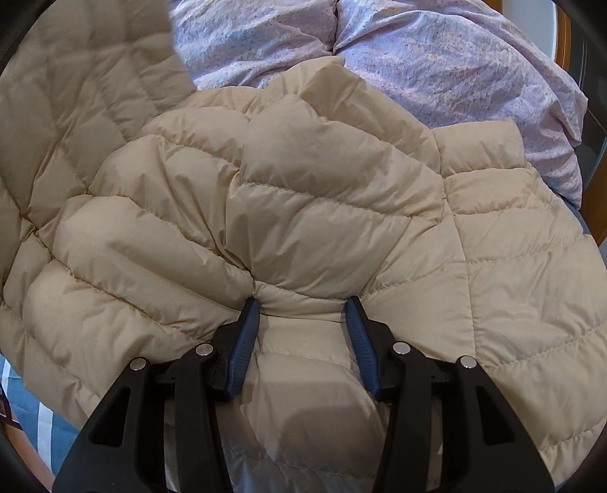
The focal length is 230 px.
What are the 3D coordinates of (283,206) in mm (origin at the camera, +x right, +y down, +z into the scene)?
(-9, -17, 102)

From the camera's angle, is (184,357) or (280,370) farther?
(280,370)

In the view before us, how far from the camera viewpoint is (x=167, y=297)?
84mm

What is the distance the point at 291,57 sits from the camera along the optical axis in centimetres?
27.4

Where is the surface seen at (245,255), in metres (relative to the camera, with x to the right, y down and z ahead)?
(-0.027, 0.005, 0.108)

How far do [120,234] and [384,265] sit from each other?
0.410 ft

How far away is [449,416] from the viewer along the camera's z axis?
0.049 m

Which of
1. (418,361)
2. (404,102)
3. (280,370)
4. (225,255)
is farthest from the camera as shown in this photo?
(404,102)

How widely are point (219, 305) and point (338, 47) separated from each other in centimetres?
40.5

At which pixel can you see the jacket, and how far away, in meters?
(304, 212), 0.105 meters

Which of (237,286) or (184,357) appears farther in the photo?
(237,286)

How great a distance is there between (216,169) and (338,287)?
0.083m

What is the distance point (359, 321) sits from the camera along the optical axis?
0.094 m

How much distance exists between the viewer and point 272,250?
0.107 meters

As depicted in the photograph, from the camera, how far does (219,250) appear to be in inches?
4.16

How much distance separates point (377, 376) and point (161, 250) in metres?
0.094

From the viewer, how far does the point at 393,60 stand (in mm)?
237

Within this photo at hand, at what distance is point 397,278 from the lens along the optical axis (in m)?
0.113
